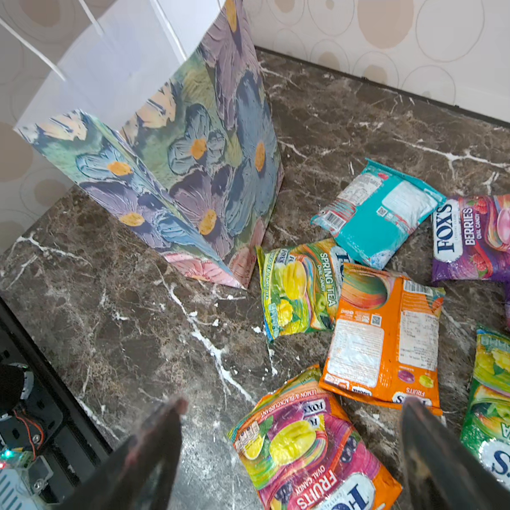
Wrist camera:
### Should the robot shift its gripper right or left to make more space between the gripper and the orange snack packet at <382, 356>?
left

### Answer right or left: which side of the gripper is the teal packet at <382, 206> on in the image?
right

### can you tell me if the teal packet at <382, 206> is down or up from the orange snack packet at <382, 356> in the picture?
up

